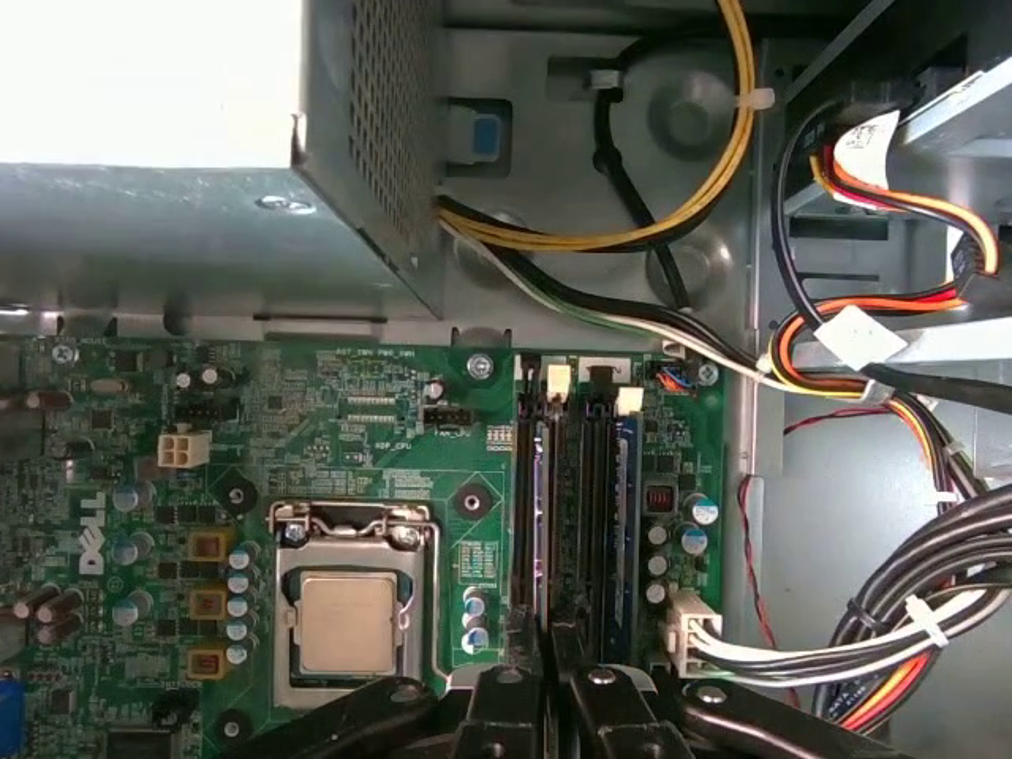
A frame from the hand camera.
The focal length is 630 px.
The processor socket seen at (350, 619): how wide? Use cm.
Answer:
about 3.1 cm
Next, the distance between the metal power supply box seen at (160, 207) and the processor socket seen at (350, 619). Use cm.
Answer:
about 15.1 cm
Compare the depth of the white plug seen at (693, 619) and the metal power supply box seen at (160, 207); which is closer to the camera?
Answer:
the metal power supply box
